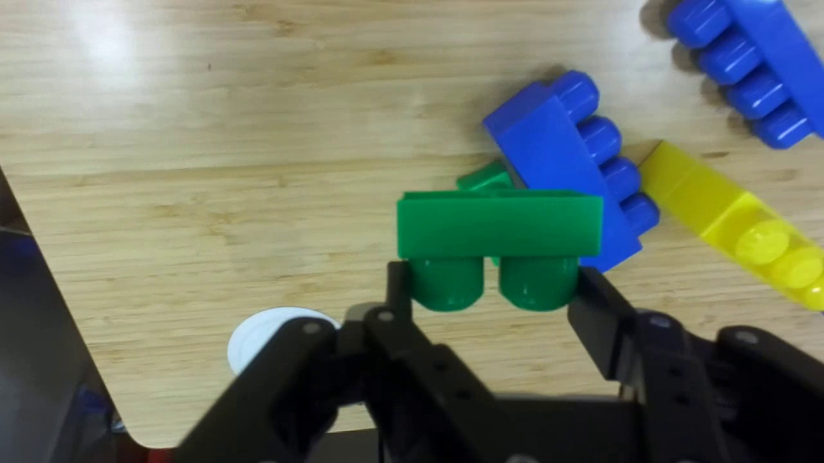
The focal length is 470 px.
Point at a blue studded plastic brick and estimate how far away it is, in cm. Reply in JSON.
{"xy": [559, 142], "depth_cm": 25.6}
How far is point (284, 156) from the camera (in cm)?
27.5
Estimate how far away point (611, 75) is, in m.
0.272
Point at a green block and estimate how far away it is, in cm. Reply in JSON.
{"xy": [487, 222], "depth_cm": 13.4}
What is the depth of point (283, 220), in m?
0.297
